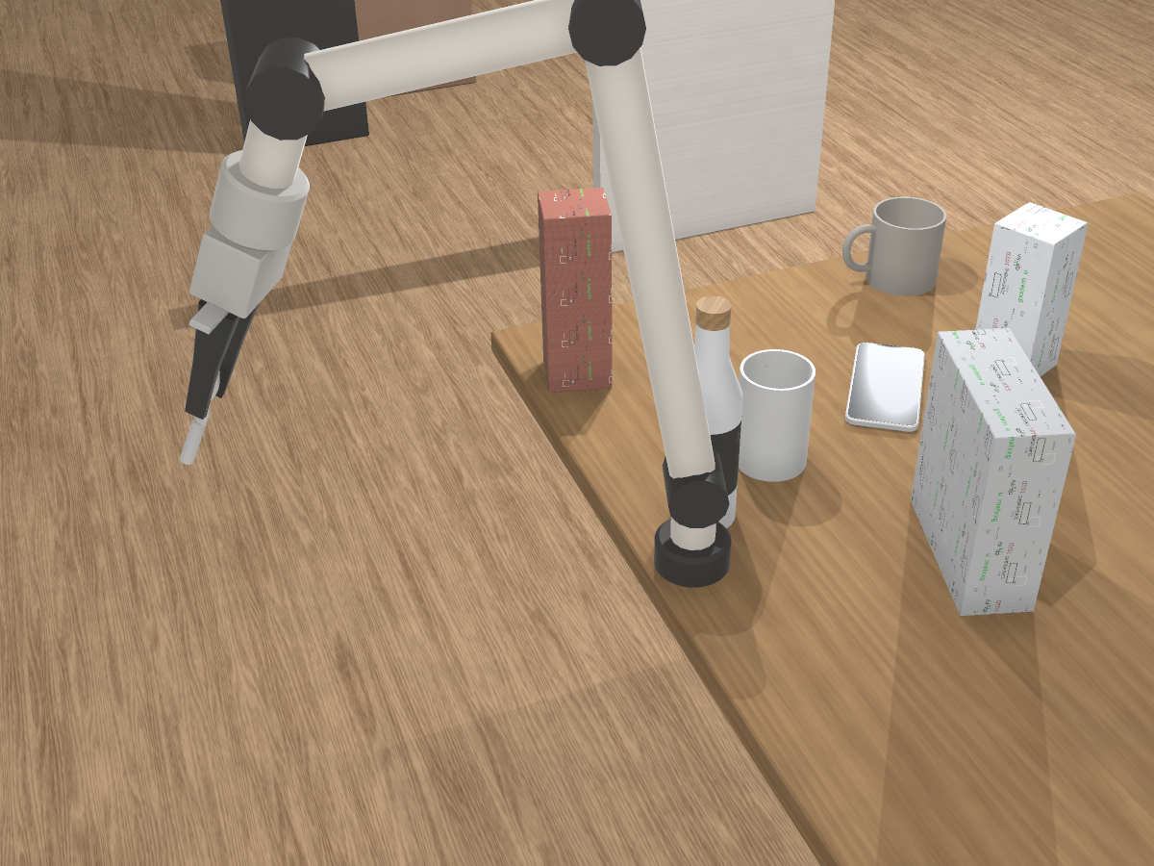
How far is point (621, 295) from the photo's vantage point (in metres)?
2.934

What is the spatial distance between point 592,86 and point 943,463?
480mm

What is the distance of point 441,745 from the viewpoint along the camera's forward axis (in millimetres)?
1935

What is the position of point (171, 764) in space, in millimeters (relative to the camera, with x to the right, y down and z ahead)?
(-562, 459, 1914)

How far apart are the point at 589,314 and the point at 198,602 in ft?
3.402

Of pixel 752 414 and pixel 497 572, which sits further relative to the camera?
pixel 497 572

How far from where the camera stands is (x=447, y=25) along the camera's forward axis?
3.102 feet

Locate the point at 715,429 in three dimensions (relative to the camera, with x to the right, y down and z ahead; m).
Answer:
(0.123, -0.003, 1.227)

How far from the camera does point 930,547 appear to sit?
1.276 m

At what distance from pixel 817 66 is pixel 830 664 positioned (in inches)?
83.83

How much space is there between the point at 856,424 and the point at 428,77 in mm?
664

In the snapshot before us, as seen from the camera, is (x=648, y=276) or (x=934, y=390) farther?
(x=934, y=390)

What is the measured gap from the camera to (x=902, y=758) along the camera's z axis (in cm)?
107.4

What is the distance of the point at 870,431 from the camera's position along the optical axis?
1.425 meters

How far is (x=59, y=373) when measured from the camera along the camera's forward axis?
2723 millimetres

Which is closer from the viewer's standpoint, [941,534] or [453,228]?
[941,534]

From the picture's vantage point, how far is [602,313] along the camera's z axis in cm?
144.1
